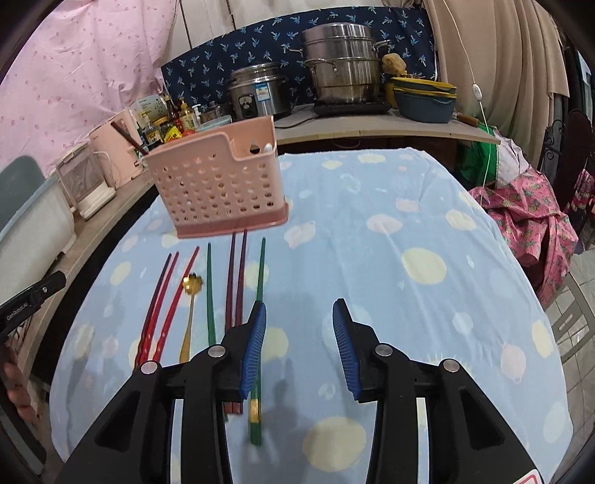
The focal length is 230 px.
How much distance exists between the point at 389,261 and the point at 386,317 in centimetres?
7.0

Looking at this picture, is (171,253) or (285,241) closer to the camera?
(285,241)

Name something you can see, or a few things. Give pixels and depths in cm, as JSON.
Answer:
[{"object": "white spoon", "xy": [267, 147], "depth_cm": 26.1}]

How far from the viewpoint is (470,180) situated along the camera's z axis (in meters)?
0.689

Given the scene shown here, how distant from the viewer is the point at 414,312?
7.55 inches

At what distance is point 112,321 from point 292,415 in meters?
0.278

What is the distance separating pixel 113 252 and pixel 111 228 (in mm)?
79

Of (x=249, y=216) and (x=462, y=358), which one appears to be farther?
(x=249, y=216)

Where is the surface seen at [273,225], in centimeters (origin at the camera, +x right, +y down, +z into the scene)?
(-3.6, -3.6, 32.5)

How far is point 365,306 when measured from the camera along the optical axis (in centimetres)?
20.8

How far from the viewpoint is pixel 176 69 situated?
0.855 m

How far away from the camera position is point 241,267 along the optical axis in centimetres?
27.3

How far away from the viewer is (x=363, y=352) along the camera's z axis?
78mm

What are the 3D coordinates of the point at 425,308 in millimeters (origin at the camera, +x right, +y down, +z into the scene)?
(121, 55, 193)

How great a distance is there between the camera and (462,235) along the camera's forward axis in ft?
0.822

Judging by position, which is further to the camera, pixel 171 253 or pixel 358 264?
pixel 171 253

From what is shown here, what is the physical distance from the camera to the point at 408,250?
9.80 inches

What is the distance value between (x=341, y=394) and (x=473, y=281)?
18.1 centimetres
